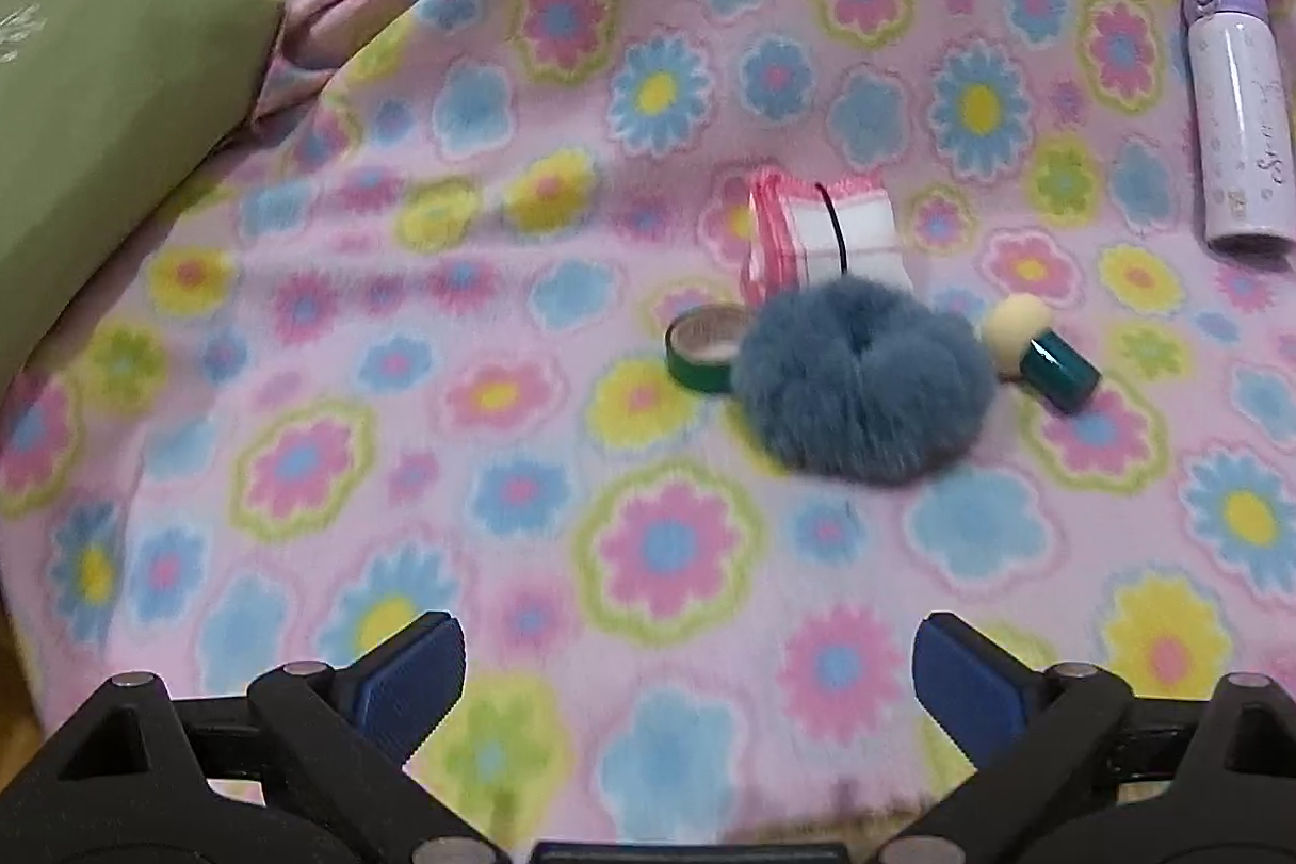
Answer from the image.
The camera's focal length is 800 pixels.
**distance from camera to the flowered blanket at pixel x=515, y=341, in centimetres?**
39.2

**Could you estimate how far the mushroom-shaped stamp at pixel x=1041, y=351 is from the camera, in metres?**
0.317

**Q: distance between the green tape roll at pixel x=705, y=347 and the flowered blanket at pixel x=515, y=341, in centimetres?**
10.5

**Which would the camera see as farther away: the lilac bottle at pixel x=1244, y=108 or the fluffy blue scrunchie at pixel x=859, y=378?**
lilac bottle

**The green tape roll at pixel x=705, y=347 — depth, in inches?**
13.7

